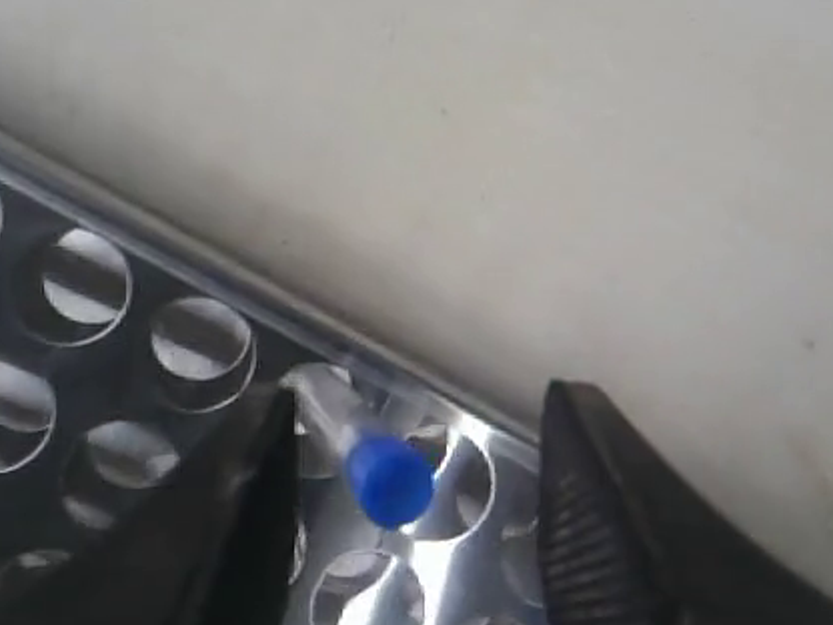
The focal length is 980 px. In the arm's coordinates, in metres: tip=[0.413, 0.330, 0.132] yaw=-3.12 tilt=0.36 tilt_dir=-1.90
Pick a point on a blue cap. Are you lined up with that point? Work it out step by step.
Blue cap: pixel (393, 481)
Spot straight below the gripper: (371, 352)
Error right in the image ≈ 0.001 m
Error up in the image ≈ -0.013 m
Image right, in the arm's axes = (cos(yaw), sin(yaw)) = (cos(-3.12), sin(-3.12)) = (-1.000, -0.022)
Image up, in the arm's axes = (-sin(yaw), cos(yaw)) = (0.022, -1.000)
Move = error right * image right + error up * image up = 0.001 * (-1.000, -0.022) + (-0.013) * (0.022, -1.000) = (-0.001, 0.013) m
Target = tip + move = (0.413, 0.330) + (-0.001, 0.013) = (0.412, 0.343) m
Length of the move = sqrt((-0.001)^2 + 0.013^2) = 0.013 m
Lined up (within 0.02 m)? 0.013 < 0.02, so yes
